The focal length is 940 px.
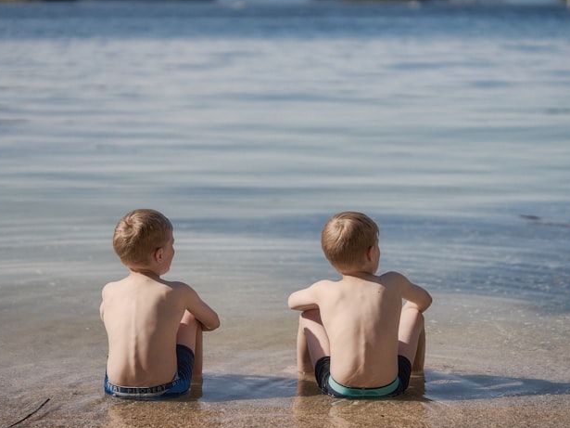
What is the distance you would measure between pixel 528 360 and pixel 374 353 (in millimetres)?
1215

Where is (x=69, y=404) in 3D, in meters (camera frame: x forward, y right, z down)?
(4.65, -1.05, 0.93)

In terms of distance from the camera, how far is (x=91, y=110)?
19190mm

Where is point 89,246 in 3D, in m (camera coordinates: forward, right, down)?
(7.93, -1.63, 0.27)

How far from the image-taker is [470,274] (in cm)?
711

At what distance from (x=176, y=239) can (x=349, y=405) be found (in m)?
3.91

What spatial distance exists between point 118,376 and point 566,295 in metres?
3.37

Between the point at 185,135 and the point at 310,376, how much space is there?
34.6ft

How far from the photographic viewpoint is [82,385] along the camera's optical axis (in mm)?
4937

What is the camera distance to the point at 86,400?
4698 millimetres

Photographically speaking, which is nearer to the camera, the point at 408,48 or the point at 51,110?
the point at 51,110

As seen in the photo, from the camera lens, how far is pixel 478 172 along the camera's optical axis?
37.6 ft

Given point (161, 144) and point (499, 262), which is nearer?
point (499, 262)

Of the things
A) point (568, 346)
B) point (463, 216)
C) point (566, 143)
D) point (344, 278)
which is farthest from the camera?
point (566, 143)

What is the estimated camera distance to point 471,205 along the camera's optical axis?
952 cm

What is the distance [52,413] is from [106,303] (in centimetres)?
57

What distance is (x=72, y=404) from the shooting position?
4653 mm

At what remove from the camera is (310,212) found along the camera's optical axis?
9.22m

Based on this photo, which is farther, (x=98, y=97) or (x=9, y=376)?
(x=98, y=97)

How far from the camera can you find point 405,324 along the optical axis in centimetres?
481

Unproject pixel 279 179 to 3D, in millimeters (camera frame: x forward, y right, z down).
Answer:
(11058, -65, -403)

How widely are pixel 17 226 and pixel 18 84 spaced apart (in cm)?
1772

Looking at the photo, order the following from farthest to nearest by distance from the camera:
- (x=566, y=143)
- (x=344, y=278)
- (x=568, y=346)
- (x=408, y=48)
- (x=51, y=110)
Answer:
(x=408, y=48) > (x=51, y=110) > (x=566, y=143) > (x=568, y=346) > (x=344, y=278)
